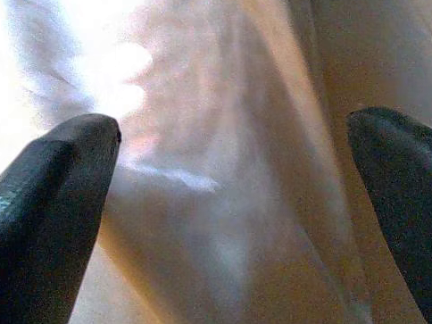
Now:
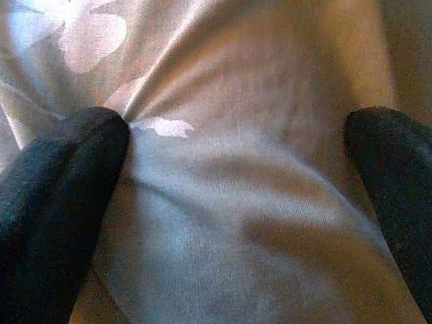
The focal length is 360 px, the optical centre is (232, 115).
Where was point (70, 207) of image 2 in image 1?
on the gripper
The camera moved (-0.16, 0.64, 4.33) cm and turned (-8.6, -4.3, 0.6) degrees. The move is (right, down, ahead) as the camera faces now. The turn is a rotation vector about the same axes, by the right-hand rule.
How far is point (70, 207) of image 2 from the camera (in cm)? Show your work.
Match in image 1: it moves with the camera, so can't triangulate
Depth by eye ~ 6.9 cm
